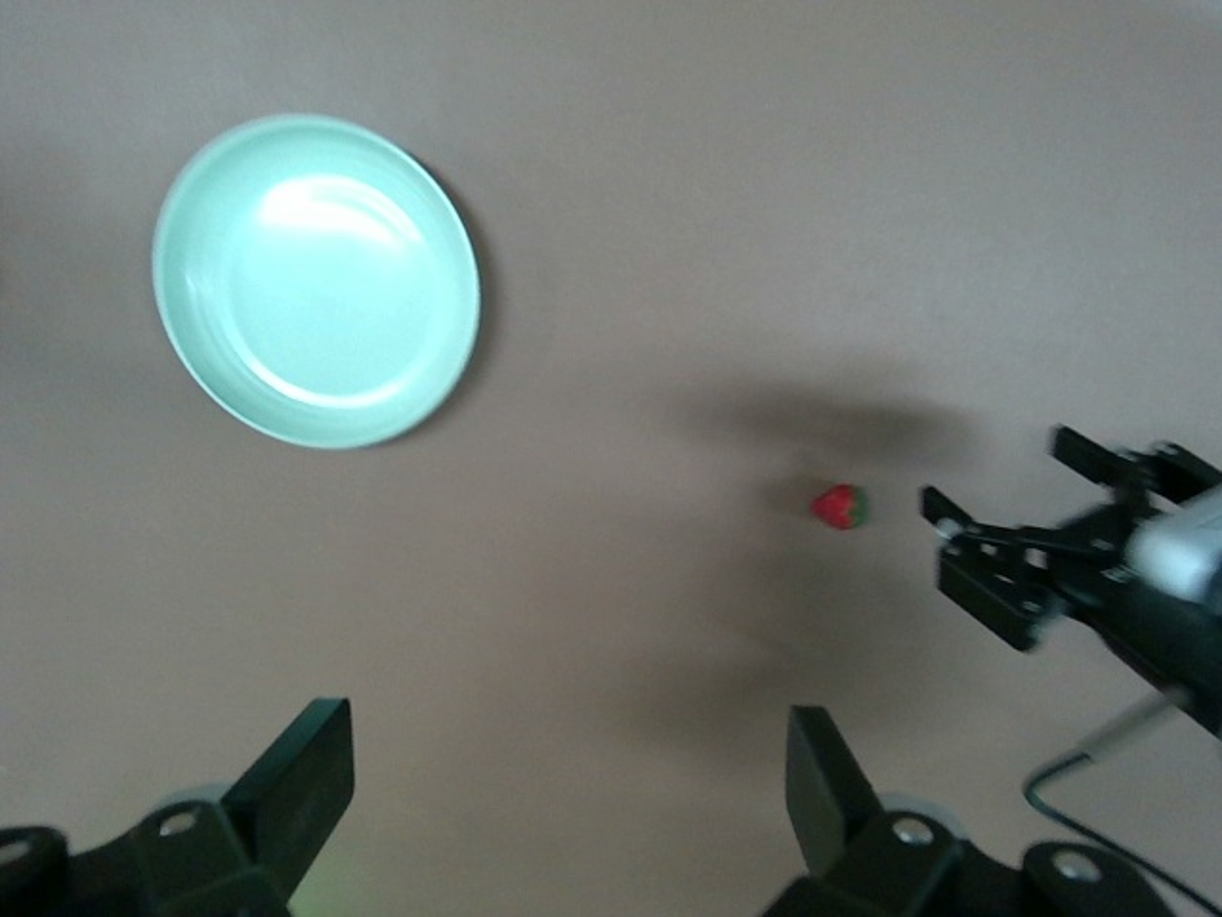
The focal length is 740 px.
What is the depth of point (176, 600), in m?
0.532
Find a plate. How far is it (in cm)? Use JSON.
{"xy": [316, 277], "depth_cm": 47.3}
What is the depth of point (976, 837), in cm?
60.6
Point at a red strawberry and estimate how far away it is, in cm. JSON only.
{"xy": [842, 507], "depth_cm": 50.2}
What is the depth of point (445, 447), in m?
0.509
